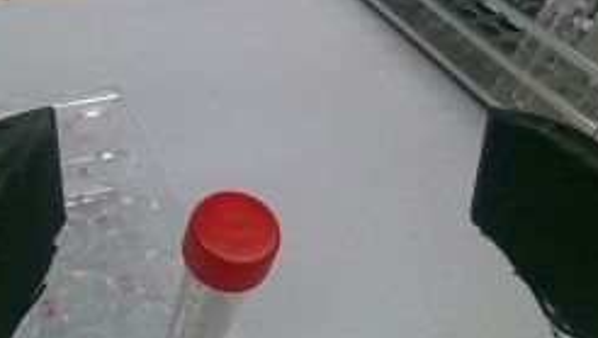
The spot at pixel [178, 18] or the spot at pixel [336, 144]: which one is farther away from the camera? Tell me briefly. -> The spot at pixel [178, 18] sits farther back.
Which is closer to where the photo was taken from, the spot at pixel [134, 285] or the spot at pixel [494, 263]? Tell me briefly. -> The nearer one is the spot at pixel [134, 285].
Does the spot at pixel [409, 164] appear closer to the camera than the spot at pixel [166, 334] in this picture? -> No.
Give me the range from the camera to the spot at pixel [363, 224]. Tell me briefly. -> I'd estimate 301 mm.
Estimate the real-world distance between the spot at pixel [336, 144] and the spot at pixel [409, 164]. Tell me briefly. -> About 46 mm apart.
